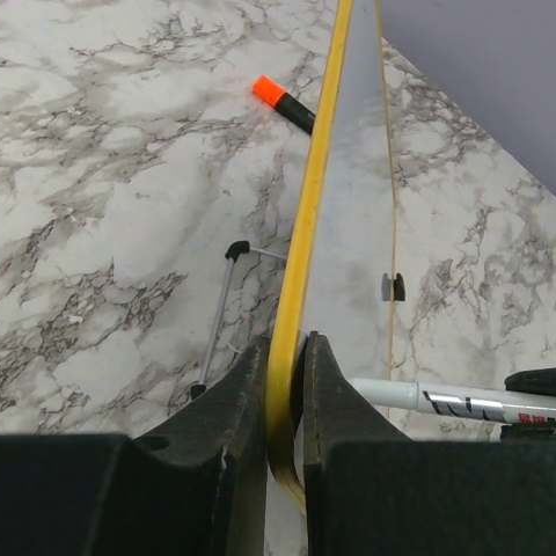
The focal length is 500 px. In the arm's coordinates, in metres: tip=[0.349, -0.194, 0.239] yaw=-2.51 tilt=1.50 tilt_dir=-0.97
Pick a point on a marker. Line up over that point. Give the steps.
Marker: pixel (497, 405)
Where the gripper would land: (288, 347)
Gap right in the picture ≈ 0.065 m
Gap up in the picture ≈ -0.013 m
Picture right, in the arm's axes = (cos(yaw), sin(yaw)) = (cos(-2.51), sin(-2.51)) = (-0.807, -0.590)
Picture up, in the arm's axes = (-sin(yaw), cos(yaw)) = (0.590, -0.807)
Move = gap right * picture right + gap up * picture up = 0.065 * (-0.807, -0.590) + (-0.013) * (0.590, -0.807) = (-0.060, -0.028) m
New position = tip + move = (0.349, -0.194) + (-0.060, -0.028) = (0.289, -0.222) m
Distance to move = sqrt((-0.060)^2 + (-0.028)^2) = 0.066 m
Lined up already (within 0.02 m)? 0.066 >= 0.02, so no
